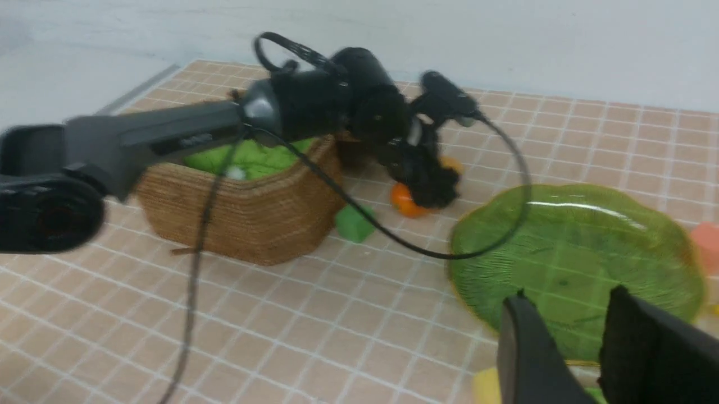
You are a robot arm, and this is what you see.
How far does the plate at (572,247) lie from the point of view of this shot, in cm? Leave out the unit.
58.8
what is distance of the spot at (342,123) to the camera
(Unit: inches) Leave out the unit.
18.0
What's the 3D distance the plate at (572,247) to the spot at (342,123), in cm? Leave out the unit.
31.3
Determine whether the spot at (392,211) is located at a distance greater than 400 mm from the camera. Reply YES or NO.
YES
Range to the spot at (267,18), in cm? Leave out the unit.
101.5
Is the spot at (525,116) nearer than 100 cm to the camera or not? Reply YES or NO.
YES
